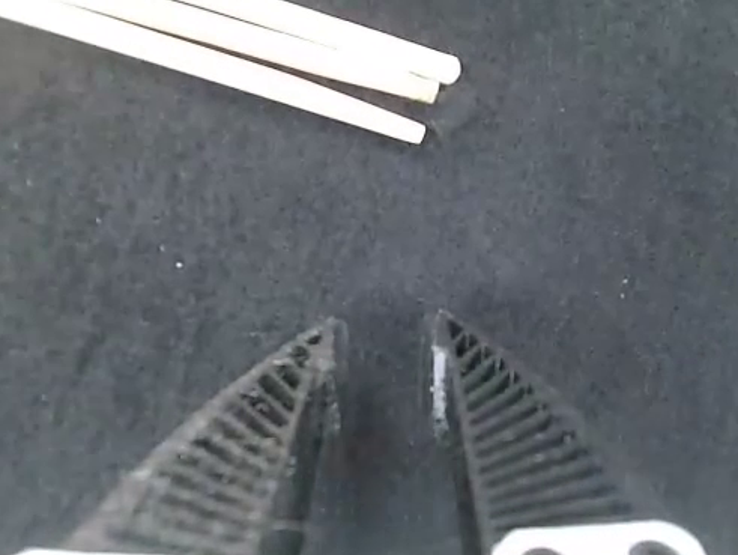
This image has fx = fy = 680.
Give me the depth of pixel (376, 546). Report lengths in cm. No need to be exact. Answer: 14 centimetres.
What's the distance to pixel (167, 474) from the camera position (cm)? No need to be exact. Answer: 9 centimetres.
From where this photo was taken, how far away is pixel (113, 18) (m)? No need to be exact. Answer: 0.14 metres.
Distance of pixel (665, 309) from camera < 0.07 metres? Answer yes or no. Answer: No.
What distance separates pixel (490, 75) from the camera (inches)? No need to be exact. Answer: 6 inches.
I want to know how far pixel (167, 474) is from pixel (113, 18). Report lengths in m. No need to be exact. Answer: 0.09 metres.
